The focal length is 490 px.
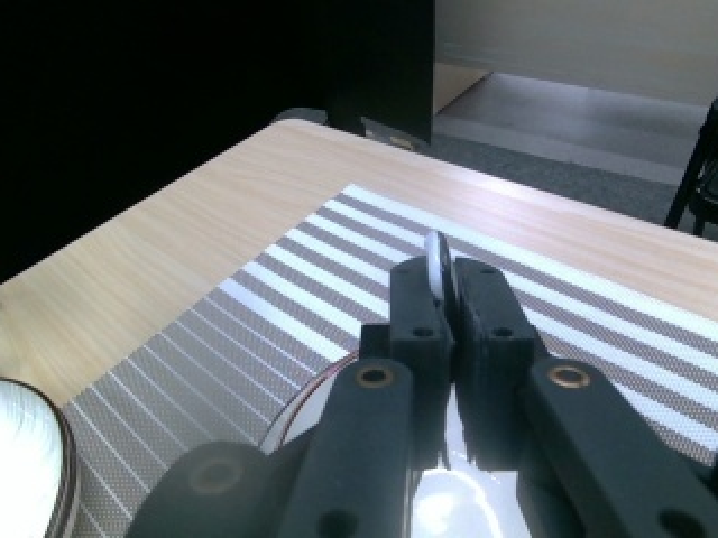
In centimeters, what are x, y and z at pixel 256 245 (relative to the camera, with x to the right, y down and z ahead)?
(-8.1, -1.9, 40.0)

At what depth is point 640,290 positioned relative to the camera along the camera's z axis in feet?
0.983

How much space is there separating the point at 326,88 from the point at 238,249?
4.494ft

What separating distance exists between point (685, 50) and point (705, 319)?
1.234m

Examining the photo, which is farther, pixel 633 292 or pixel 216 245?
pixel 216 245

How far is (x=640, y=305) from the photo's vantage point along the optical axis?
291 millimetres

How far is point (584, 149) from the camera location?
1.565 meters

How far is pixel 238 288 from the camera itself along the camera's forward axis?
1.200 ft

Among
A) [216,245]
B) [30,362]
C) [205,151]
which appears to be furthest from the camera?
[205,151]

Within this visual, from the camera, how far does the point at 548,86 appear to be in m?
1.926

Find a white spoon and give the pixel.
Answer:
(436, 263)

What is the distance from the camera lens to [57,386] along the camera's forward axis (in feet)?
1.078

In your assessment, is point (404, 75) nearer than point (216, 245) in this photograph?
No

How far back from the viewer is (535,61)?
4.718ft

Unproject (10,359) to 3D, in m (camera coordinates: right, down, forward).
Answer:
(-0.239, 0.063, 0.355)

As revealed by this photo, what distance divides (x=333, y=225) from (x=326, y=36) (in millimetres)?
1279

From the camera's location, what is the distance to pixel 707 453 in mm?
221

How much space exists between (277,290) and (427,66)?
3.701 ft
